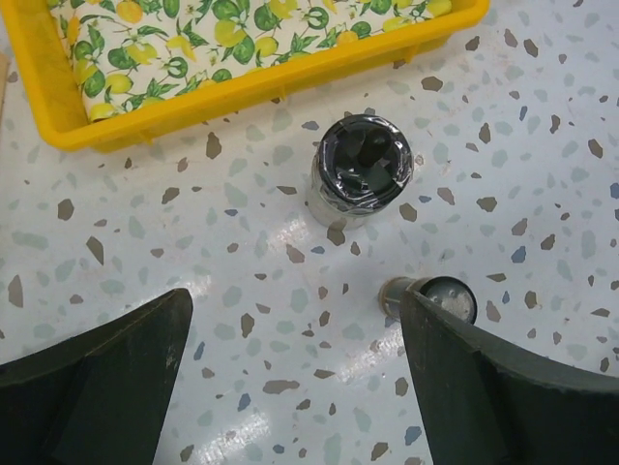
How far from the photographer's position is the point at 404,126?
1.177 ft

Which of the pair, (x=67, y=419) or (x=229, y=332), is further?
(x=229, y=332)

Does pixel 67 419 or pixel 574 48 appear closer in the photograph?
pixel 67 419

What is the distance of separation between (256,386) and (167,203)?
0.18 metres

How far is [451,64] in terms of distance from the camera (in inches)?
14.53

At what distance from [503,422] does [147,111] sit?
0.967ft

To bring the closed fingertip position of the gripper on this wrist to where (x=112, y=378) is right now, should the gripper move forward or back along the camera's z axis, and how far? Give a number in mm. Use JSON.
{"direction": "back", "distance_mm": 59}

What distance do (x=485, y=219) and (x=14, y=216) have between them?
0.42 meters

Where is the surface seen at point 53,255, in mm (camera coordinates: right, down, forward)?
(-228, 17, 324)

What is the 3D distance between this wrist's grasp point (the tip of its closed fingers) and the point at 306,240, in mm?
193

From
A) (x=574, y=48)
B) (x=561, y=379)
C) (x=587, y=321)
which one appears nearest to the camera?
(x=561, y=379)

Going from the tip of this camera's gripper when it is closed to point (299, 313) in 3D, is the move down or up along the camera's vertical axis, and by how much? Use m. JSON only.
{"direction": "down", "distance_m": 0.044}

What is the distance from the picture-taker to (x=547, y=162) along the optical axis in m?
0.36

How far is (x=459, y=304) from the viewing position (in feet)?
0.77

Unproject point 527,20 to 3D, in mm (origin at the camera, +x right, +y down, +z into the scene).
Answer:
(216, -219, 380)

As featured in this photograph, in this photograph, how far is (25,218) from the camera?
0.33 metres

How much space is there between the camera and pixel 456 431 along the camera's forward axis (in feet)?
0.30

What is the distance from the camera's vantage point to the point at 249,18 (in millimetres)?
324

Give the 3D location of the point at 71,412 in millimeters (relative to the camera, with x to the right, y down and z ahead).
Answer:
(-49, 35, 74)

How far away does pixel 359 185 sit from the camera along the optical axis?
0.23m

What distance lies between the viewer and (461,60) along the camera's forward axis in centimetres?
37.0

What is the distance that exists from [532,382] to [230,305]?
0.29 metres

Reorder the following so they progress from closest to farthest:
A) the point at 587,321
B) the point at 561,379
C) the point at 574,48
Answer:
the point at 561,379, the point at 587,321, the point at 574,48

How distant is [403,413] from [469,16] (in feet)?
1.12

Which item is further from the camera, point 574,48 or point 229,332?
point 574,48

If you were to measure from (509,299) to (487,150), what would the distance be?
0.14 meters

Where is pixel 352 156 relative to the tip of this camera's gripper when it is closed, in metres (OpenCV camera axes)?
(0.031, -0.074, 0.087)
